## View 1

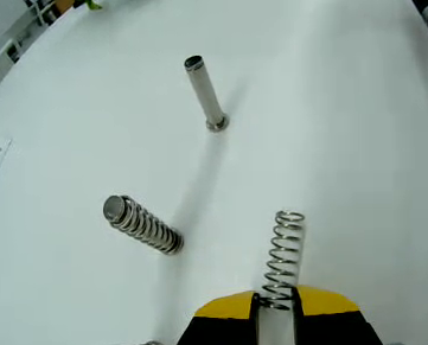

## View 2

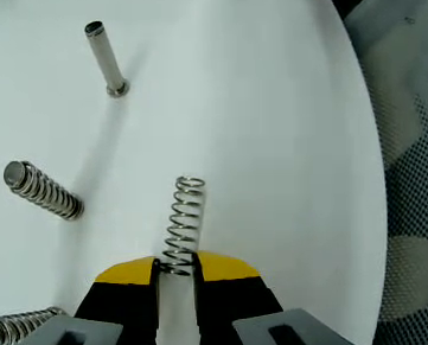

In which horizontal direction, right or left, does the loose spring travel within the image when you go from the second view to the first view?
Right
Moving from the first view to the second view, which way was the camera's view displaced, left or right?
Right
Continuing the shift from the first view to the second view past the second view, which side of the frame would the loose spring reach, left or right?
Left
